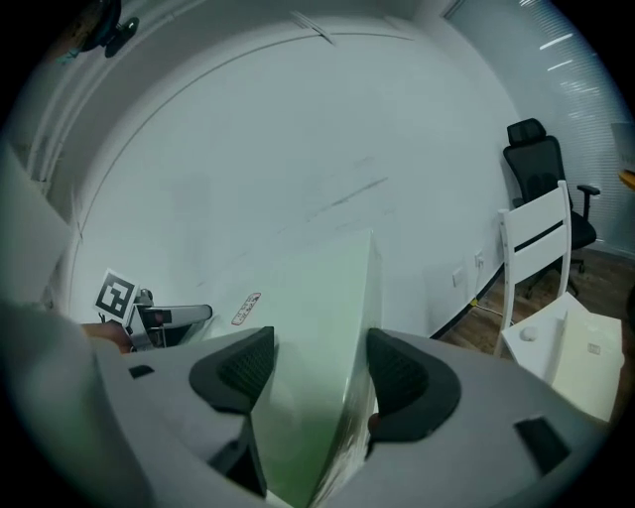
1. Let me know the depth of the surface at (x=423, y=271). Measure in inches. Digits only.
27.5
2. What is the distance between the surface at (x=192, y=194) and the surface at (x=343, y=151), measured point to point, in inches? Digits only.
27.3
3. Find the real distance, not the image one, between the surface at (x=315, y=205) and the surface at (x=266, y=224). Measure in inches. Digits only.
8.4
4. Estimate how far from the lens the surface at (x=266, y=224) is. Measure in inches. Digits only.
23.2
5. depth of the surface at (x=315, y=205)
Measure in inches. Digits only.
23.4
6. Guess how far the surface at (x=192, y=194) is from the lens. Measure in inches. Digits only.
20.8
7. In this picture, how far from the camera is the surface at (x=355, y=132), in inches? Digits only.
21.8
